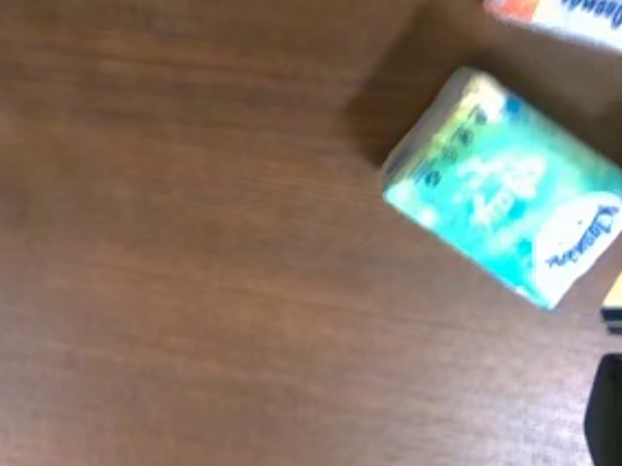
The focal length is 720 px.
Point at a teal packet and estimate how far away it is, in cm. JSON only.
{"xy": [493, 179], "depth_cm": 23.6}
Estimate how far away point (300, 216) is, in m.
0.275
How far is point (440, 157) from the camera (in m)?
0.235
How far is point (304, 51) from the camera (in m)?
0.259
